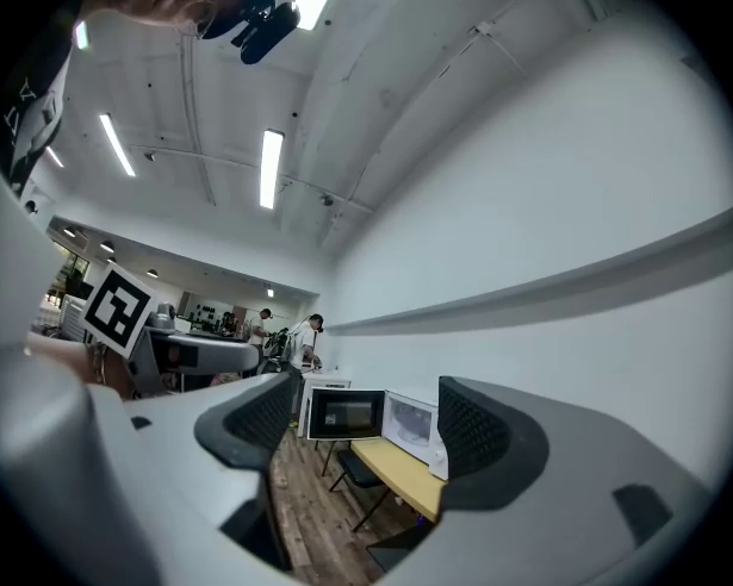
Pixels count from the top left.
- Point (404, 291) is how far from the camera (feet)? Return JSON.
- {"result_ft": 4.7}
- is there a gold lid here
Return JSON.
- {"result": false}
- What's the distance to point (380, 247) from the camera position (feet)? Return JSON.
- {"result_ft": 6.6}
